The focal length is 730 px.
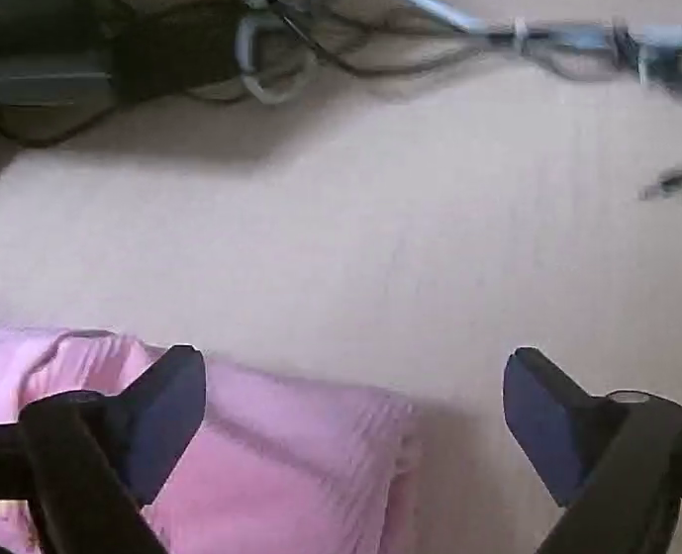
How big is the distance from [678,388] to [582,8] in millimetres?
277

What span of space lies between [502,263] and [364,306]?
0.066 m

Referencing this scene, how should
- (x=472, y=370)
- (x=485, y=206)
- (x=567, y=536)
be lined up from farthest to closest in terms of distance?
(x=485, y=206) > (x=472, y=370) > (x=567, y=536)

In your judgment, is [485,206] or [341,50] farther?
[341,50]

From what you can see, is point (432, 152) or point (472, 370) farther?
point (432, 152)

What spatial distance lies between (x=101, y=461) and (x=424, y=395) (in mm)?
225

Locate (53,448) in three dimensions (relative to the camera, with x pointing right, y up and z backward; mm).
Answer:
(-34, -21, -82)

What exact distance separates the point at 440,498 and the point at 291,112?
28.1cm

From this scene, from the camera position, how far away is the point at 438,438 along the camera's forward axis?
28.1cm

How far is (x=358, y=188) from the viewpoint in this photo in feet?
1.299

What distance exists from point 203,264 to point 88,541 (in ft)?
1.033

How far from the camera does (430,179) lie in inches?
15.39

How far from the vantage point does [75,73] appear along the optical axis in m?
0.343

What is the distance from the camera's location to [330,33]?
48.1 cm

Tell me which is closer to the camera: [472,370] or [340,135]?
[472,370]

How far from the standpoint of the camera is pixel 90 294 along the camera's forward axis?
375 millimetres

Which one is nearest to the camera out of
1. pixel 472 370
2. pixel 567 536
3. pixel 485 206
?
pixel 567 536

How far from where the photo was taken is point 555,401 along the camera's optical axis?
10.0 centimetres

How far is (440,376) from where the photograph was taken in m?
0.300

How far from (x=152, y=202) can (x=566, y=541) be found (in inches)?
15.20

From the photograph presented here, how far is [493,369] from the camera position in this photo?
0.297 metres

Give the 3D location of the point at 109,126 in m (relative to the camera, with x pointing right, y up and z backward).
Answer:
(-0.163, 0.103, -0.494)

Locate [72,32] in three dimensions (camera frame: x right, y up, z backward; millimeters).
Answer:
(-131, 116, -328)
